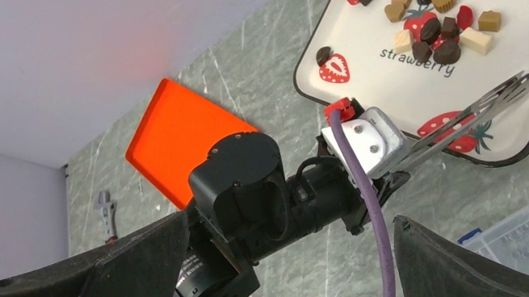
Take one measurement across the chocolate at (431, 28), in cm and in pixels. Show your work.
Actual span: about 3.4 cm
Opposite edges: (425, 41), (437, 18)
Apparent span = sqrt((437 - 425)^2 + (41 - 18)^2) = 26 px
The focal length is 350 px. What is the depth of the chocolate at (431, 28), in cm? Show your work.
Distance from the camera = focal length * actual span / apparent span = 350 * 3.4 / 26 = 45.8 cm
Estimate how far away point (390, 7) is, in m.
0.503
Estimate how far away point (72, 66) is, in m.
0.677
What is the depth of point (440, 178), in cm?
43.8
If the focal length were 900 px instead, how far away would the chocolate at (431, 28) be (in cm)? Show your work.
Distance from the camera = focal length * actual span / apparent span = 900 * 3.4 / 26 = 117.7 cm
